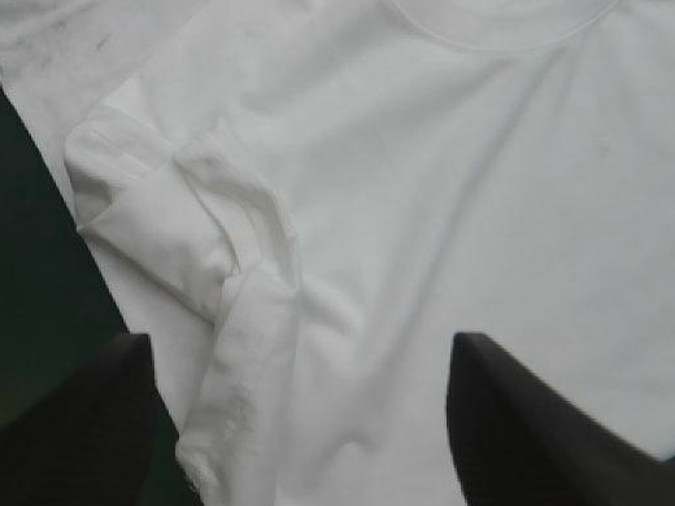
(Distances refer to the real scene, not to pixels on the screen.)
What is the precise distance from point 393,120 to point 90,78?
0.480 feet

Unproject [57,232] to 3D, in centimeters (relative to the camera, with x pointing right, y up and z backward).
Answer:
(-13.0, 0.9, -29.2)

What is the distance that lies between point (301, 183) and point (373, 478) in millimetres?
141

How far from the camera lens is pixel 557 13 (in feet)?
1.052

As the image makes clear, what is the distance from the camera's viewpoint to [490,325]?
0.316m

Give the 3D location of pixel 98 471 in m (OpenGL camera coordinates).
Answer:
(-0.033, -0.030, -0.091)

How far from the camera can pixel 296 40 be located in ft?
1.002

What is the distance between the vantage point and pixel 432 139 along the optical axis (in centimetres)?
31.3

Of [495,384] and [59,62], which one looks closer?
[495,384]

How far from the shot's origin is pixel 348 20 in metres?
0.308

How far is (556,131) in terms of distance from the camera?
0.321 m

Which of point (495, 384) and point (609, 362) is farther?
point (609, 362)

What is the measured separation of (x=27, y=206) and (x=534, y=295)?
24.3 centimetres

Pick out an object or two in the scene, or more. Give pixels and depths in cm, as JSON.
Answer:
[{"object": "rumpled folded sleeve", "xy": [197, 235], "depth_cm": 28.0}, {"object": "T-shirt", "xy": [475, 190], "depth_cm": 31.5}]

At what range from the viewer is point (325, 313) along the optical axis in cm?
30.4

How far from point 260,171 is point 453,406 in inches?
7.48

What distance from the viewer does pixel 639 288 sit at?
325 mm
